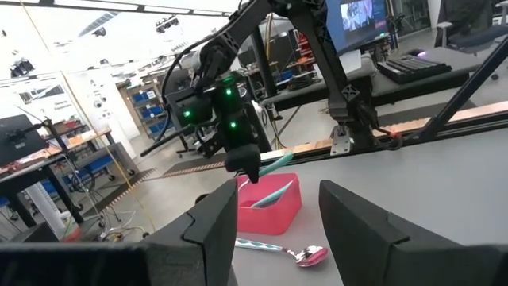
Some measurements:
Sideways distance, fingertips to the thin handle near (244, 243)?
0.034 metres to the left

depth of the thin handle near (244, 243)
around 0.479 metres

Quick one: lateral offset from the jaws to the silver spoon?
0.075 metres to the right

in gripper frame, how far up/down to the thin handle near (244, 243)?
0.280 metres down

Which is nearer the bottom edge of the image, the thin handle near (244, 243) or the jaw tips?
the thin handle near (244, 243)

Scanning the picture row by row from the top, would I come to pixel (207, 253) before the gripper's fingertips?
no

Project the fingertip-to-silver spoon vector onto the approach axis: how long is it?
around 0.211 metres

